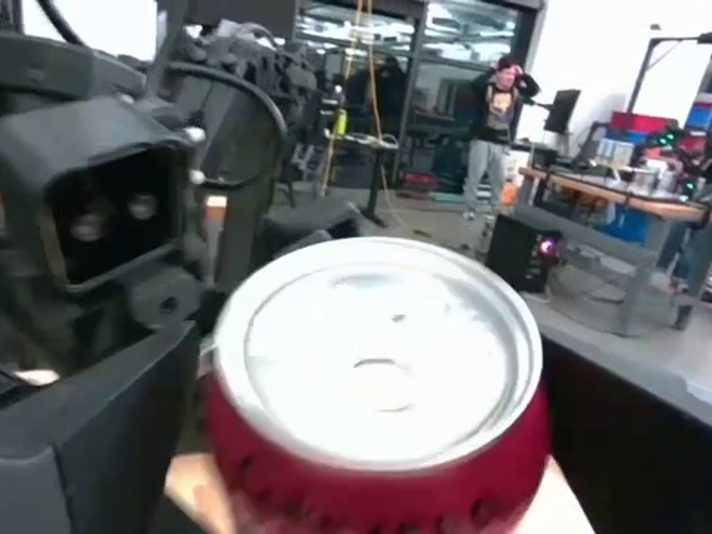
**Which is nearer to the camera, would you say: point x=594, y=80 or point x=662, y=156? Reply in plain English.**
Of point x=594, y=80 and point x=662, y=156, nearest the camera position is point x=662, y=156.

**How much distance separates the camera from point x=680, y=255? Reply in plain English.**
Seen from the camera, point x=680, y=255 lies at a depth of 3.3 m.

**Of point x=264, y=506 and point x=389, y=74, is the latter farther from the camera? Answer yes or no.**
yes

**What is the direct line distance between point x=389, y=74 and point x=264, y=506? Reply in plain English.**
The vector from point x=389, y=74 to point x=264, y=506 has a length of 5.3 m.

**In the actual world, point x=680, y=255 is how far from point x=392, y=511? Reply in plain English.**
Point x=680, y=255 and point x=392, y=511 are 3.8 m apart.

